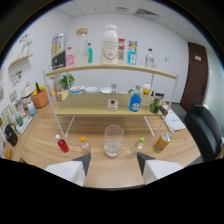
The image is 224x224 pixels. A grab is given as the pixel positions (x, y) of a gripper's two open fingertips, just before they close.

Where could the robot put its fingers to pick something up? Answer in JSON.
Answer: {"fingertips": [[101, 136], [125, 137]]}

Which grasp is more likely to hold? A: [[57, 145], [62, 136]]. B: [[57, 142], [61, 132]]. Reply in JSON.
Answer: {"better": "A", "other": "blocked"}

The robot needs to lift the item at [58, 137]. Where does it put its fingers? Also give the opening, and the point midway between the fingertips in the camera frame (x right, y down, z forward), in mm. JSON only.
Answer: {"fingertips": [[56, 143], [63, 138]], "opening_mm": 41, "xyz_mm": [-214, 117, 300]}

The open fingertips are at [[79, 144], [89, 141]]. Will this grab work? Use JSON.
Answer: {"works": true}

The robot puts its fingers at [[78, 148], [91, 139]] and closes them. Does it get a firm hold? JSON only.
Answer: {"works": true}

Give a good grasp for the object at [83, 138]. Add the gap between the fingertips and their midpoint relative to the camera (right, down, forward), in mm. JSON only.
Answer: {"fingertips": [[79, 145], [89, 142]], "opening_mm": 40, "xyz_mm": [-106, 119, 310]}

